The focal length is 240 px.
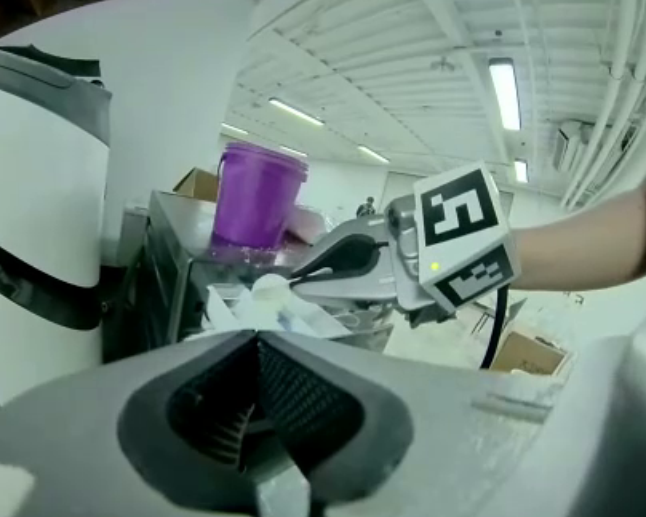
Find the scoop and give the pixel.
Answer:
(271, 285)

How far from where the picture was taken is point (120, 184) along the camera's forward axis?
45.41 inches

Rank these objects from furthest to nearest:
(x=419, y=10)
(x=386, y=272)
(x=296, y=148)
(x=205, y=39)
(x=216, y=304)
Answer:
(x=296, y=148) → (x=419, y=10) → (x=205, y=39) → (x=216, y=304) → (x=386, y=272)

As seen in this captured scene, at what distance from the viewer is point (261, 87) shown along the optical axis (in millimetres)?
3185

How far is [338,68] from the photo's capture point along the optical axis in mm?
2400

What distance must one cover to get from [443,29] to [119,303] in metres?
2.566

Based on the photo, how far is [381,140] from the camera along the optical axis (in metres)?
4.618

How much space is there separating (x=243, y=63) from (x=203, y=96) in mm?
1914

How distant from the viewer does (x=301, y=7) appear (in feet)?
4.059

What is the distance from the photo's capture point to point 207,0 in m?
0.923

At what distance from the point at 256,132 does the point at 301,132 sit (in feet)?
3.370

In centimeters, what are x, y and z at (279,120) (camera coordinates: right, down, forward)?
(-79.4, -282.3, 440.2)

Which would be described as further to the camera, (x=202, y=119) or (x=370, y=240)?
(x=202, y=119)

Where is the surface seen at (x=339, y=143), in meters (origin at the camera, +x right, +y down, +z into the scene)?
(0.480, -2.586, 5.209)

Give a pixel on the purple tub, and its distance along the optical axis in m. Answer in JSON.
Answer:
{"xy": [258, 197], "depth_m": 0.375}

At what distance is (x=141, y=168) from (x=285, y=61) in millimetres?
2363

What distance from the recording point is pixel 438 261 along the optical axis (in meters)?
0.161

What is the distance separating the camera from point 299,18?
157.9cm

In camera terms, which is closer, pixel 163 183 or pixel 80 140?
pixel 80 140
